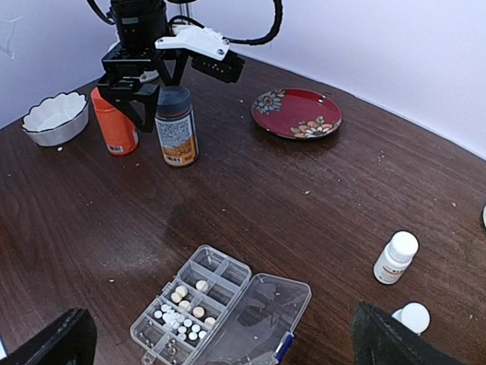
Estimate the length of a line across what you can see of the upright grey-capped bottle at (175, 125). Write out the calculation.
Real size ~ 11.5 cm
Endpoints: (170, 86), (181, 166)
Apparent size = sqrt((181 - 170)**2 + (166 - 86)**2) = 81 px
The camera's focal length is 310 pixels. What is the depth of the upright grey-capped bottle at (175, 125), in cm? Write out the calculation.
Depth = focal length * real size / apparent size = 310 * 11.5 / 81 = 44.0 cm
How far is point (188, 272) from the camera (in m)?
0.312
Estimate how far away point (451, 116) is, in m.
0.467
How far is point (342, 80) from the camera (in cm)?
62.1
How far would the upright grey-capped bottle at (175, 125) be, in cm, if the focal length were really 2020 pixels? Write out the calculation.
Depth = focal length * real size / apparent size = 2020 * 11.5 / 81 = 286.8 cm
